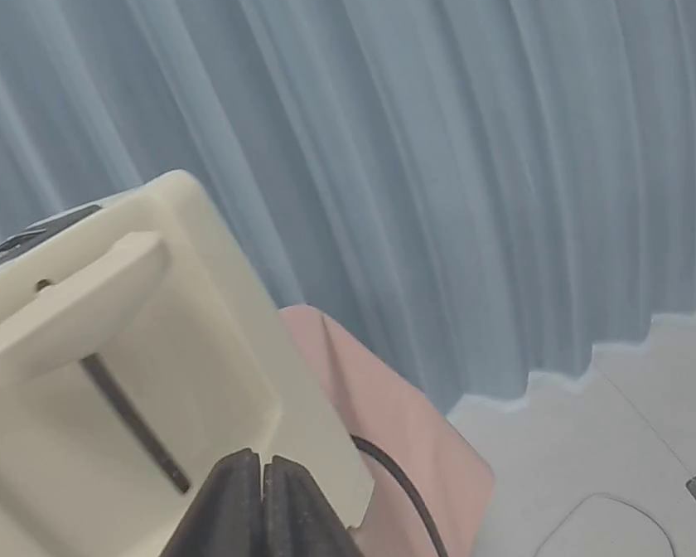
Quick one: depth of the lever at column 61, row 305?
Options: 8.8 cm | 4.3 cm | 18.1 cm
8.8 cm
Give the depth of the point at column 335, row 375 relative to the camera.
Options: 19.7 cm | 50.5 cm | 80.9 cm | 31.5 cm
31.5 cm
The point at column 297, row 391 is how far from the camera?
Options: 8.4 cm | 25.2 cm | 14.5 cm
14.5 cm
